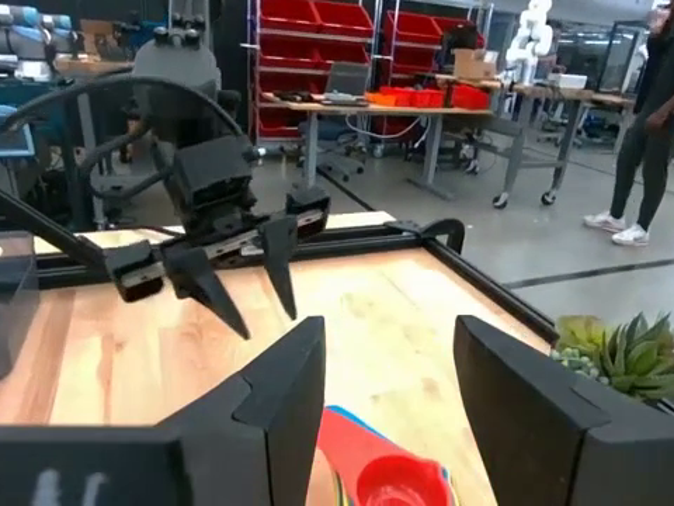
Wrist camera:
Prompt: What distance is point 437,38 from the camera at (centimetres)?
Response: ~434.1 centimetres

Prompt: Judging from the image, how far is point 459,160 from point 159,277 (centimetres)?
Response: ~437.5 centimetres

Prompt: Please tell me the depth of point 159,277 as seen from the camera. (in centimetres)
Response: ~36.7 centimetres

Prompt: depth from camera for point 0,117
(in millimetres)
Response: ~2022 millimetres

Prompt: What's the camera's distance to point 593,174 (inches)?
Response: ~179.8 inches

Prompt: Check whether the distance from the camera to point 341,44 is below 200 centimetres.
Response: nope

